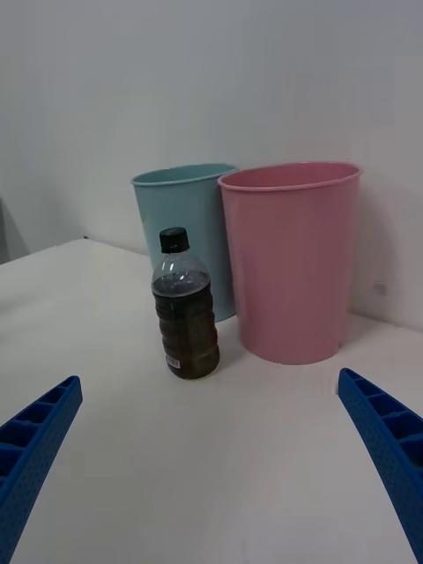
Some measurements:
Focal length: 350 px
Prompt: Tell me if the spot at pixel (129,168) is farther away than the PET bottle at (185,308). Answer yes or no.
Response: yes

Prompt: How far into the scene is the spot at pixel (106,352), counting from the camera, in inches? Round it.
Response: Maybe 20 in.

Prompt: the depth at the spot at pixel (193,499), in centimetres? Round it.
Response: I'd estimate 29 cm.

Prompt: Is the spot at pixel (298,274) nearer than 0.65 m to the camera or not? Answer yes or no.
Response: yes

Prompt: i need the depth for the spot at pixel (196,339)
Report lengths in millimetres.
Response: The depth is 406 mm.

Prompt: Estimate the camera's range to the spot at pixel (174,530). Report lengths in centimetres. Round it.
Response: 27 cm, roughly.

